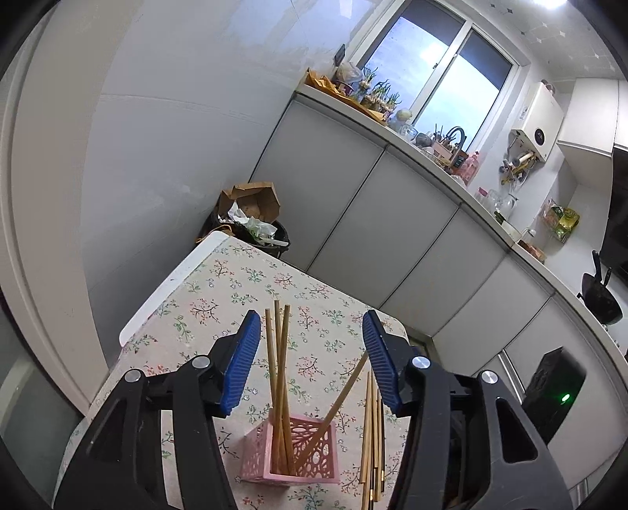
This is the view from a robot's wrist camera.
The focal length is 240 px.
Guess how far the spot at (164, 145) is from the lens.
12.4 inches
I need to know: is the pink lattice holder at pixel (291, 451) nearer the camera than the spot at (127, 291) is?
yep
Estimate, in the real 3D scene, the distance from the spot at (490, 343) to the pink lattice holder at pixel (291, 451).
40.2 inches
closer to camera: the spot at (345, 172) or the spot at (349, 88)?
the spot at (345, 172)
